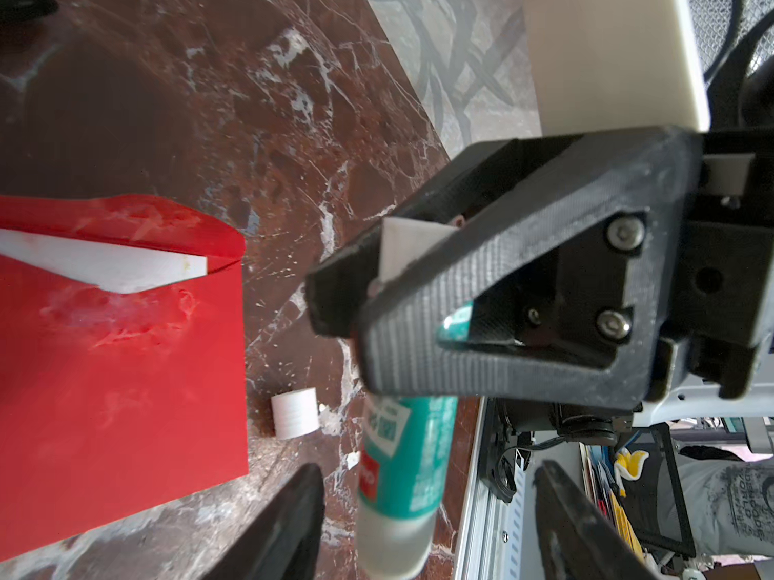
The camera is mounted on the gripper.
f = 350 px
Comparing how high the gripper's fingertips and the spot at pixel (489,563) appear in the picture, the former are higher.
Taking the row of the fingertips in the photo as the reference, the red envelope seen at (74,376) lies above it.
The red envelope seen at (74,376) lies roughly 15 centimetres from the fingertips.
